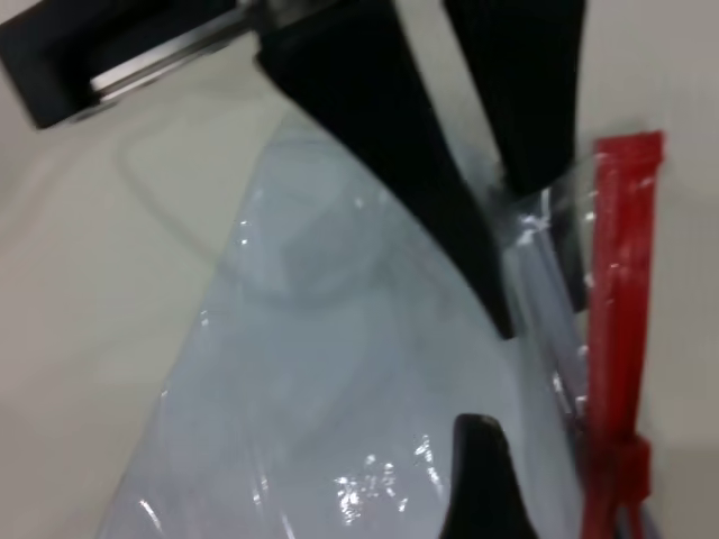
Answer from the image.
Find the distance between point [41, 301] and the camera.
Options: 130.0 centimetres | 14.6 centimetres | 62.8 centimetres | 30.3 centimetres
30.3 centimetres
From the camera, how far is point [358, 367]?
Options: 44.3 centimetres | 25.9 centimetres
25.9 centimetres
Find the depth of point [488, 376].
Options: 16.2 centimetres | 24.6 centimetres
24.6 centimetres
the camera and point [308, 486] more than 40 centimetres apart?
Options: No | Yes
No
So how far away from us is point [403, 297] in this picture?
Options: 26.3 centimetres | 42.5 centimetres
26.3 centimetres
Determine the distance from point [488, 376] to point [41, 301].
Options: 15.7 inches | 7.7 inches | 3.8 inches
7.7 inches
